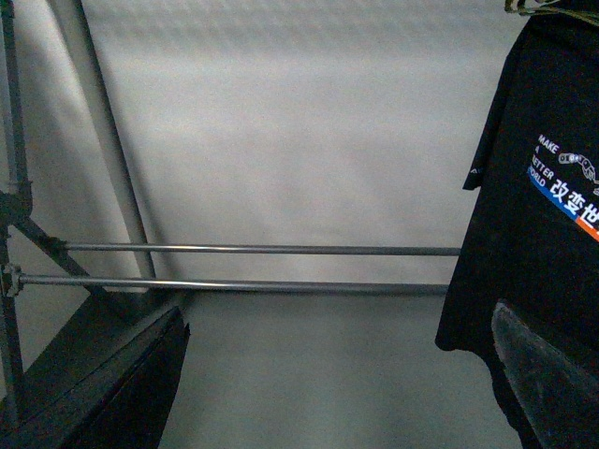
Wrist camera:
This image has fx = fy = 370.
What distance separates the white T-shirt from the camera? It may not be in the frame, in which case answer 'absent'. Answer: absent
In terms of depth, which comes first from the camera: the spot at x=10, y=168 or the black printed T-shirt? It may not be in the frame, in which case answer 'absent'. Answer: The black printed T-shirt.
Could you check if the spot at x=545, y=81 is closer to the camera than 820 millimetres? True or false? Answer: True.
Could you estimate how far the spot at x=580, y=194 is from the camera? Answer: 548 millimetres.
